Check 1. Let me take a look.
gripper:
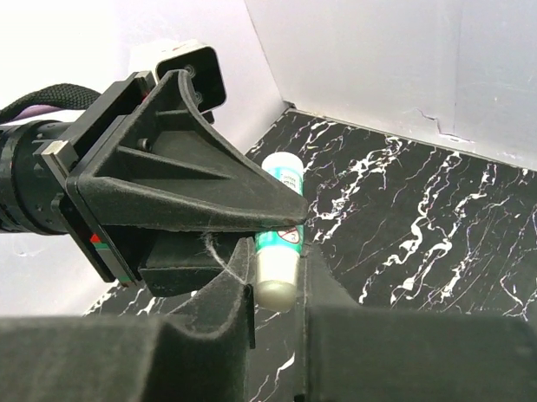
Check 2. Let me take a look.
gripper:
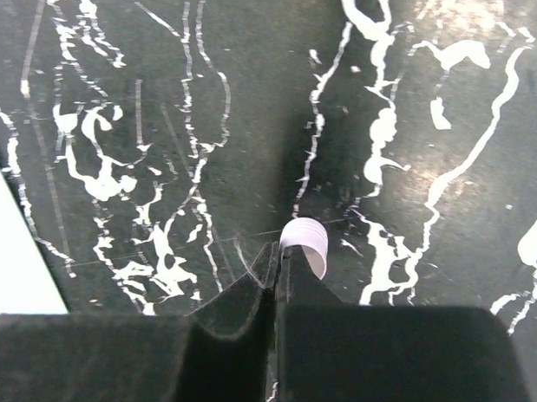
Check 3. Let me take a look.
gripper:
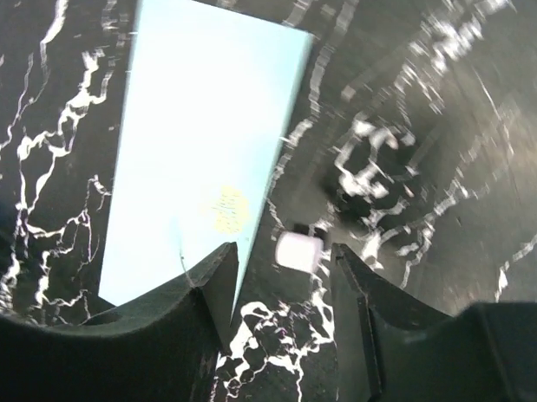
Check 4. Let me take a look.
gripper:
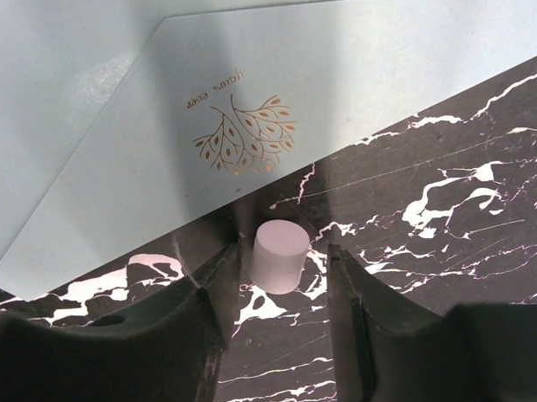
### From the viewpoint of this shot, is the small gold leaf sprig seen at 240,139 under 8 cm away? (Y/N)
N.

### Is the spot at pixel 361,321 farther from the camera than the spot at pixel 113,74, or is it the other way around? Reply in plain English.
The farther one is the spot at pixel 113,74.

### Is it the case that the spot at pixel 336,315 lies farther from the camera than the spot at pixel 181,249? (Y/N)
N.

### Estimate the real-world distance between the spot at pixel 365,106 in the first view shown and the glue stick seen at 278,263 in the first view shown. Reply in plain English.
About 63.7 cm, straight-line.

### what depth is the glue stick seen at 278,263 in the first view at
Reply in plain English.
12.6 cm or so.

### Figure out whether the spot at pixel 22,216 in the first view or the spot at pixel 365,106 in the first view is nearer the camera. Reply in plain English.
The spot at pixel 22,216 in the first view is the nearer one.

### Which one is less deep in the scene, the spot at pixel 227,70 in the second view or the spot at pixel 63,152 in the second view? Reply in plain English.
The spot at pixel 227,70 in the second view.

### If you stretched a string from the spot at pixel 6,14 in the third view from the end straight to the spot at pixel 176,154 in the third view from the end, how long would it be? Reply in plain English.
Approximately 7.8 cm.

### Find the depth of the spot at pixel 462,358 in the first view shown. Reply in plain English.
The spot at pixel 462,358 in the first view shown sits about 2.9 cm away.

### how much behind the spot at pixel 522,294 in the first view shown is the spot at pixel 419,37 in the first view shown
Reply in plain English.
About 11.7 cm.

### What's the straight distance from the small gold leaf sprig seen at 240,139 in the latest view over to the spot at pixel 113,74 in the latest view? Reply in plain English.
About 3.9 cm apart.

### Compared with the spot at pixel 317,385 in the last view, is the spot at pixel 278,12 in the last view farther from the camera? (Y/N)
N.

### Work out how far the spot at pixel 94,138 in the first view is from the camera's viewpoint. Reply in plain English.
16.9 cm.

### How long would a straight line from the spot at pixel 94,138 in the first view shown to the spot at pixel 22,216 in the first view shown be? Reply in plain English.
About 5.7 cm apart.

